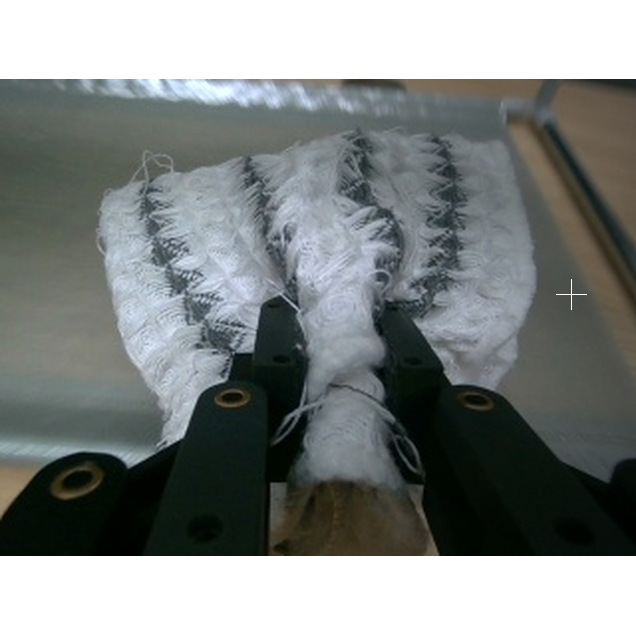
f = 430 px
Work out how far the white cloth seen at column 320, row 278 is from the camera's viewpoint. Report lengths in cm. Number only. 10.0
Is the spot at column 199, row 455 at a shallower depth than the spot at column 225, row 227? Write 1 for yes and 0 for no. 1
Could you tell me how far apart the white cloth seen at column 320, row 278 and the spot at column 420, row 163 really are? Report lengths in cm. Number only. 5.5
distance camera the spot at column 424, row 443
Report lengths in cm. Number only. 8.1
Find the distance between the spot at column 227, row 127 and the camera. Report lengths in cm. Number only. 27.3
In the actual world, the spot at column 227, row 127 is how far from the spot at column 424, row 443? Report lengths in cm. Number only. 25.3
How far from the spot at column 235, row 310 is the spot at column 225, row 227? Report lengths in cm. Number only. 2.6
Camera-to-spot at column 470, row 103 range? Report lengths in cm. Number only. 32.6
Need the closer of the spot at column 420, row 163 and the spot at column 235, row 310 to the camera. spot at column 235, row 310
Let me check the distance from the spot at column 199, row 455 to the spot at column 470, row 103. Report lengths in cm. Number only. 34.7
